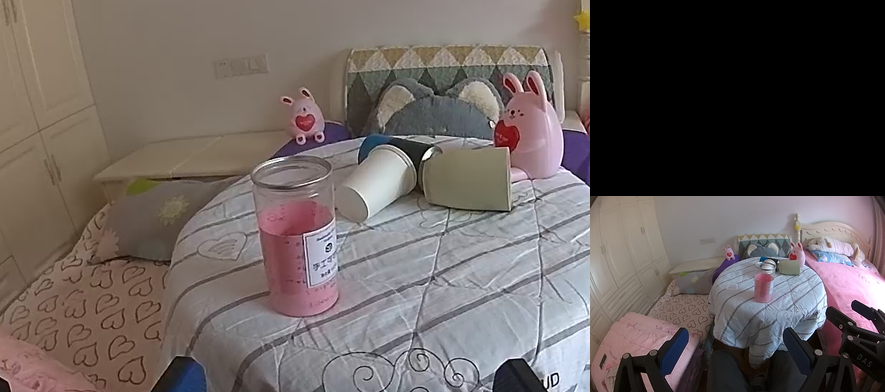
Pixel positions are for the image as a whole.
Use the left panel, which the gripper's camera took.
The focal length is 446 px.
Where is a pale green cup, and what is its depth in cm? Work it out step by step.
Location: (469, 181)
Opposite edges: (466, 146), (466, 209)
Size in pixels = 209 - 146 = 63 px
Physical size ~ 7.6 cm
Depth = focal length * physical size / size in pixels = 446 * 7.6 / 63 = 53.8 cm
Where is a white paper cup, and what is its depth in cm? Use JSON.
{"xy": [377, 181], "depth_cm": 52.6}
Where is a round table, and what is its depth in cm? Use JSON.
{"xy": [426, 303], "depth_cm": 38.6}
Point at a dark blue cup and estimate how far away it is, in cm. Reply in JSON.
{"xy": [391, 145], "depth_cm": 58.2}
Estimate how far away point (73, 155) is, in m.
1.890
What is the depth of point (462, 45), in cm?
134.7
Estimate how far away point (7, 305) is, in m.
1.552
